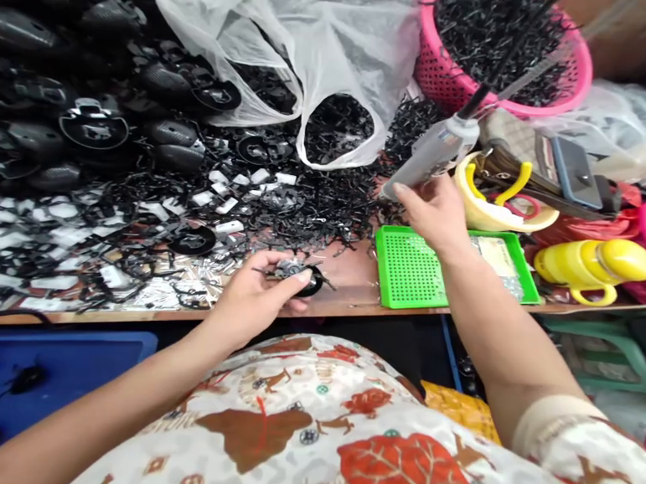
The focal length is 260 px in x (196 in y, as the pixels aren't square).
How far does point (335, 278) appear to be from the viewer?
0.38 metres

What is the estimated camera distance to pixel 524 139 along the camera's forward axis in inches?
14.81

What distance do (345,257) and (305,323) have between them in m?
0.24

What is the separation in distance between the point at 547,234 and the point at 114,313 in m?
0.65

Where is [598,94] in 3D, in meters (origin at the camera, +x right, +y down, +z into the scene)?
(0.518, -0.369, 0.414)

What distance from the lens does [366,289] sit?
37.9 cm

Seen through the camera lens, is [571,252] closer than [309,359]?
No

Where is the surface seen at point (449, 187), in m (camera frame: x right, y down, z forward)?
(0.141, -0.080, 0.274)

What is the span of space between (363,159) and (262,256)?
0.25 metres

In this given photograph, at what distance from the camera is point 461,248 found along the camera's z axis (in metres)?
0.27

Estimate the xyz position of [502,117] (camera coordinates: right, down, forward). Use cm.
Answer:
(27.2, -25.1, 35.4)

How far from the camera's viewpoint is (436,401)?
540 mm

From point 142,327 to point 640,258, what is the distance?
0.75 m

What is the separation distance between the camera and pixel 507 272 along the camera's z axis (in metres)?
0.41

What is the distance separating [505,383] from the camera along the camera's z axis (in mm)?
258

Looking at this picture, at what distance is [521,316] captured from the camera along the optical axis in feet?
0.86

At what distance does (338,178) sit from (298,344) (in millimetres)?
308

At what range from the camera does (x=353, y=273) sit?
0.38m

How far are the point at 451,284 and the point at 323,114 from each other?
39.1cm
